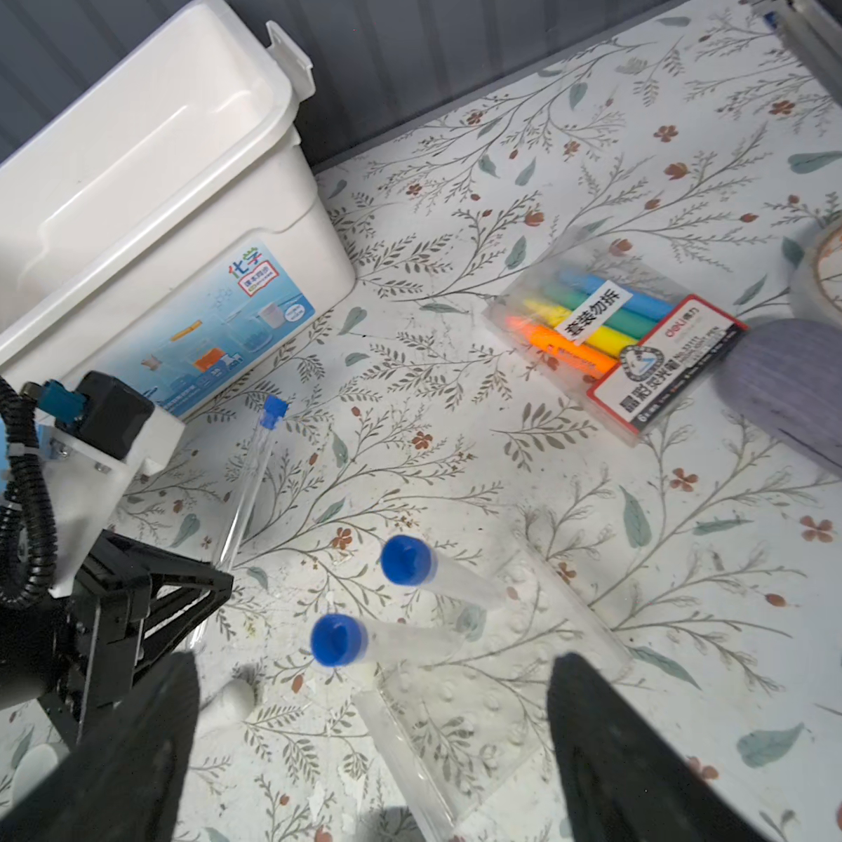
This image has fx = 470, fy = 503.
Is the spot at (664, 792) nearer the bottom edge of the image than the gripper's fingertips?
yes
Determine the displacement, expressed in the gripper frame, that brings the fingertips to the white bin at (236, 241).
left by 0.093 m, up by 0.037 m and forward by 0.288 m
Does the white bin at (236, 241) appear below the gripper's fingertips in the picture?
no
